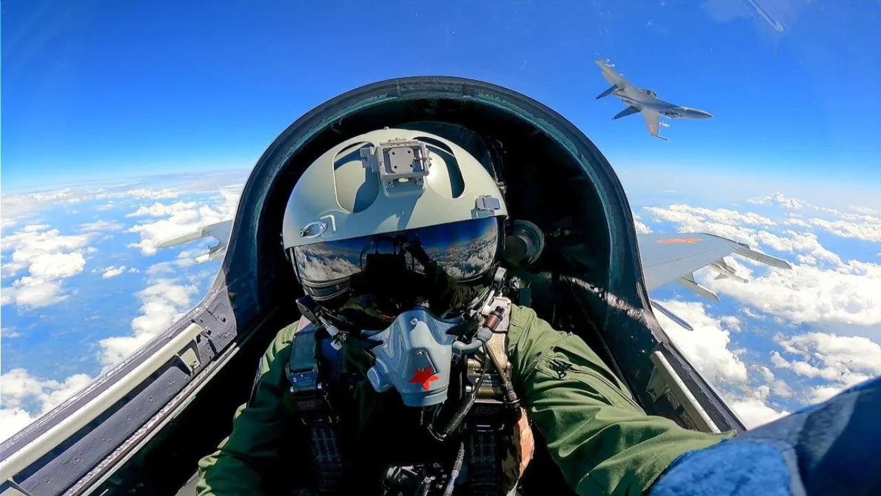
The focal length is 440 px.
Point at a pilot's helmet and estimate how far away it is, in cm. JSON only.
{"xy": [396, 225], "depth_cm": 50.9}
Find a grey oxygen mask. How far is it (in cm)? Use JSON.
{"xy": [414, 357], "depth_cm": 49.0}
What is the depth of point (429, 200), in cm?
52.9
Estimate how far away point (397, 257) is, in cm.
51.9
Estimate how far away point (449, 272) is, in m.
0.536
